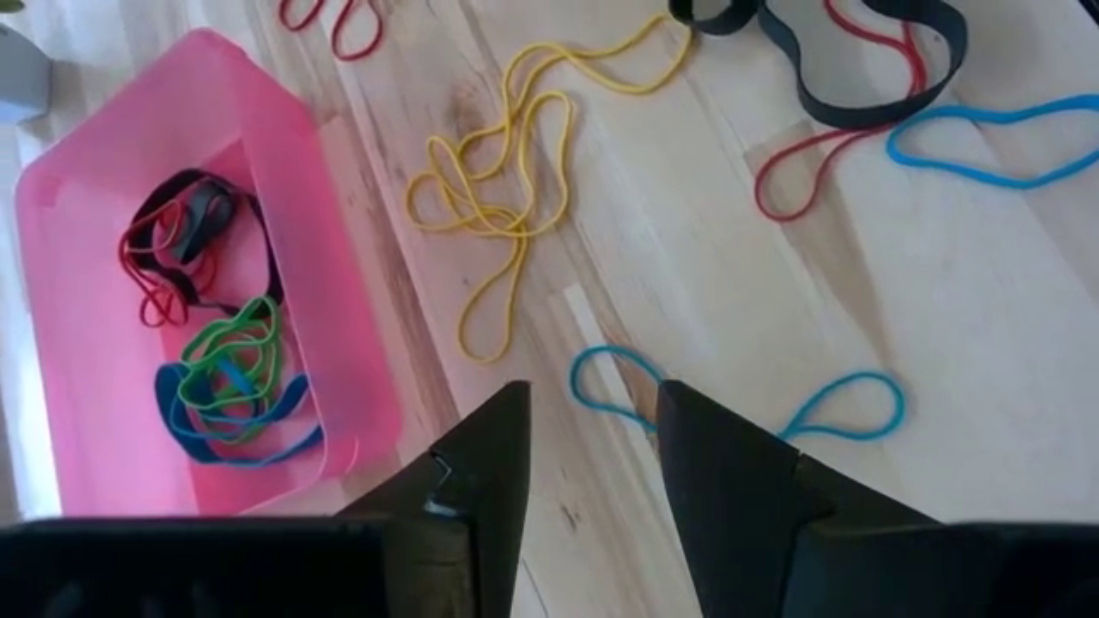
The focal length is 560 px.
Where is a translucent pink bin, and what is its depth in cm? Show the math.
Pixel: (203, 114)
Edges: (34, 324), (345, 235)
Size in the image = sqrt((345 - 34)^2 + (324 - 235)^2) = 323 px
True size: about 19.6 cm
Depth = focal length * true size / size in the image = 560 * 19.6 / 323 = 34.0 cm
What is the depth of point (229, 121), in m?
0.36
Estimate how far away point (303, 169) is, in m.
0.32
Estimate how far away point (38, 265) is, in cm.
34.4
